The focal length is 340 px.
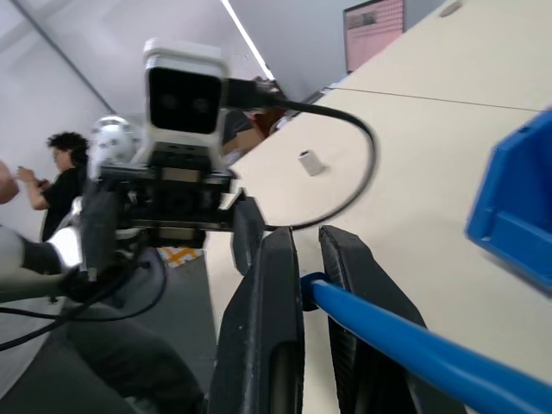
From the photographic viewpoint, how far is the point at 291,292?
6.5 cm

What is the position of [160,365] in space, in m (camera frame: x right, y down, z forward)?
(-0.287, 0.409, 0.878)

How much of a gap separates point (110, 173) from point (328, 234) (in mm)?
136

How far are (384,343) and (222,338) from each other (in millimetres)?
28

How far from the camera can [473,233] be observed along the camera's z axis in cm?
21.6

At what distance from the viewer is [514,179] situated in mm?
203

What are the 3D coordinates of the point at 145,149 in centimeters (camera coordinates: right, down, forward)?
(-7.7, -3.6, 20.7)

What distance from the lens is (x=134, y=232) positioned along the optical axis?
0.220 metres

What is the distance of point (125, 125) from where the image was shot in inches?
11.46

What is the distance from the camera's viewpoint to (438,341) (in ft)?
0.171

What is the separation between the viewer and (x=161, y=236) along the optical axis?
214 mm

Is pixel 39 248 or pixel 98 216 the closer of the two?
pixel 98 216

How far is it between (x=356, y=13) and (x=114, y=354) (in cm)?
110.6

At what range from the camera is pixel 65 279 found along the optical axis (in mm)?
333

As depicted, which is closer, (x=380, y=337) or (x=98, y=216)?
(x=380, y=337)

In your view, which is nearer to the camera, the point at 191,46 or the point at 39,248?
the point at 191,46

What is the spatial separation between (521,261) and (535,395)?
7.15 inches

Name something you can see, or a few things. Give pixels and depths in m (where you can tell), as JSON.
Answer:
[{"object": "white coupler", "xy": [310, 162], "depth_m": 0.465}, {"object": "person", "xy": [61, 172]}]
